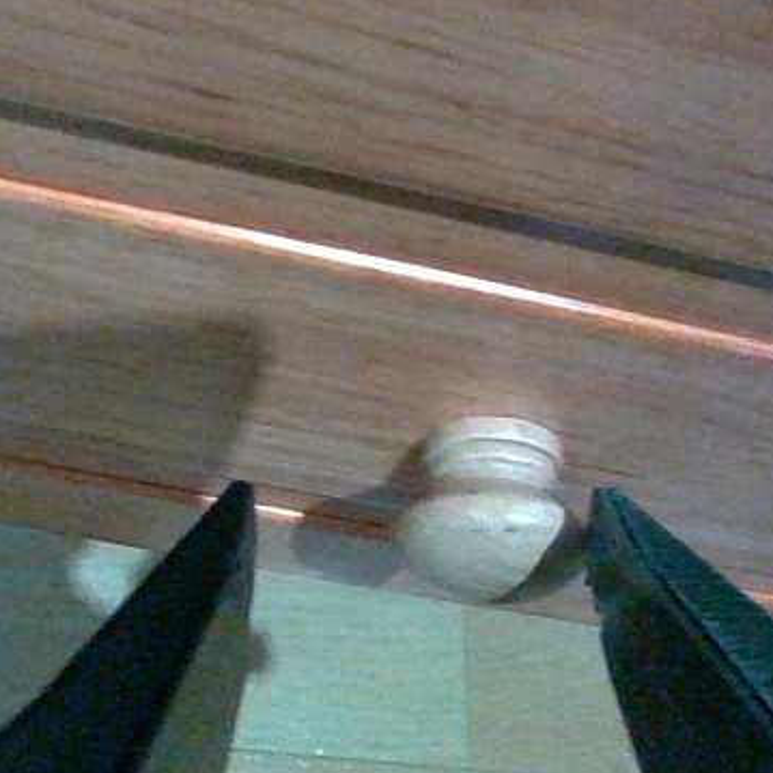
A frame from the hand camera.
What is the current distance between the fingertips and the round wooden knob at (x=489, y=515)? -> I'd put it at 1.3 cm.
